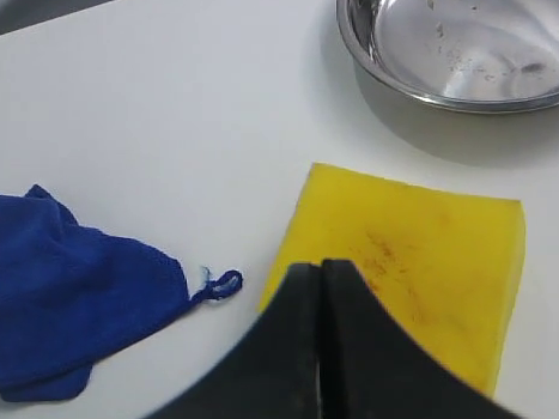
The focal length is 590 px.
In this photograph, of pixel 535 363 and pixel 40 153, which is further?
pixel 40 153

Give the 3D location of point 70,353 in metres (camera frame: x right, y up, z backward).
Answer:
(-0.137, -0.094, -0.408)

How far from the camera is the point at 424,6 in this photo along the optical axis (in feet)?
1.536

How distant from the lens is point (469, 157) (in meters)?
0.389

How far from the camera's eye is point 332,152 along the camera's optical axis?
1.402 feet

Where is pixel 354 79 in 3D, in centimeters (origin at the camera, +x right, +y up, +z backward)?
(5.9, 10.2, -45.3)

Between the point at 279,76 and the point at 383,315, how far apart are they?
0.409m

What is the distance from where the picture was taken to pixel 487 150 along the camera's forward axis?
38.7 centimetres

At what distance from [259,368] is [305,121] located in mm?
383

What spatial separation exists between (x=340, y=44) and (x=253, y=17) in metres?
0.098

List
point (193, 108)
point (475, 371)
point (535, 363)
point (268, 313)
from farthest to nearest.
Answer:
point (193, 108), point (535, 363), point (475, 371), point (268, 313)

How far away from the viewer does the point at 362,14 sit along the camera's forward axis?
0.463 m

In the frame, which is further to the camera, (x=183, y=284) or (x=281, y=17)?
(x=281, y=17)

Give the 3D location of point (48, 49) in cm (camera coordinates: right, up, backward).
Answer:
(-23.0, 16.0, -59.9)

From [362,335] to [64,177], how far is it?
1.509ft

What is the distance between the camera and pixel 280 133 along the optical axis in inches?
17.78

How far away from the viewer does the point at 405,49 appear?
452mm

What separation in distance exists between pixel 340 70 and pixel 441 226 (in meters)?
0.201

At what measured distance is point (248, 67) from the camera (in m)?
0.498

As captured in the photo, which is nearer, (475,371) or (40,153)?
(475,371)

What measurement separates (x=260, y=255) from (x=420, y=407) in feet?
1.119

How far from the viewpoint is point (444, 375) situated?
0.076m

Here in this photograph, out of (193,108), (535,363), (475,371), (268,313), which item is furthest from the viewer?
(193,108)
